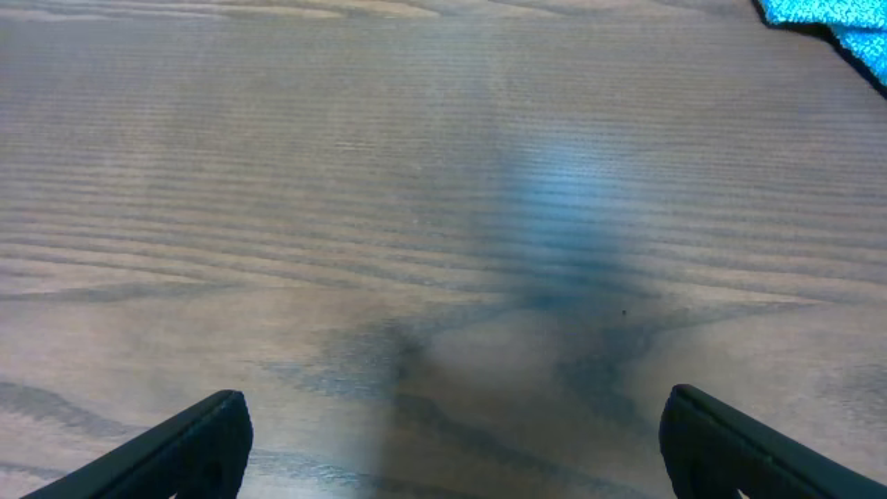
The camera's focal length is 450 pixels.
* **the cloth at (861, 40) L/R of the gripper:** Right
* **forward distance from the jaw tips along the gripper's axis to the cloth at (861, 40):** 194 millimetres
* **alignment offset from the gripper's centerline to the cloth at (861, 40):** 222 millimetres right, 68 millimetres up
